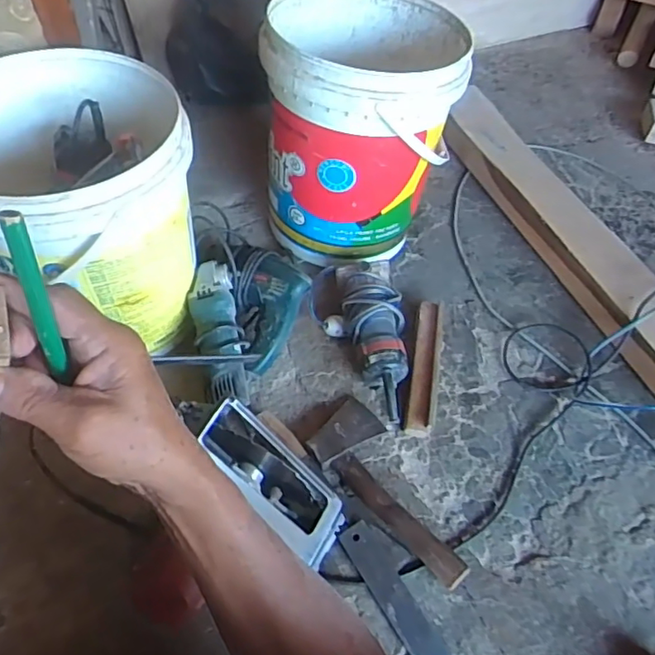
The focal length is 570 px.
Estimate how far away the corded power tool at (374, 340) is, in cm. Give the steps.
Edges: (379, 262), (392, 426)
Physical span across the line of sight ≈ 25.8 cm
Span in the image = √((392 − 379)² + (426 − 262)²) = 165 px
Depth = focal length × physical span ÷ span in the image = 570 × 25.8 ÷ 165 = 89.1 cm
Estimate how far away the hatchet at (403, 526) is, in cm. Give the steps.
Edges: (320, 426), (468, 572)
Physical span across the line of sight ≈ 28.7 cm
Span in the image = √((468 − 320)² + (572 − 426)²) = 208 px
Depth = focal length × physical span ÷ span in the image = 570 × 28.7 ÷ 208 = 78.6 cm
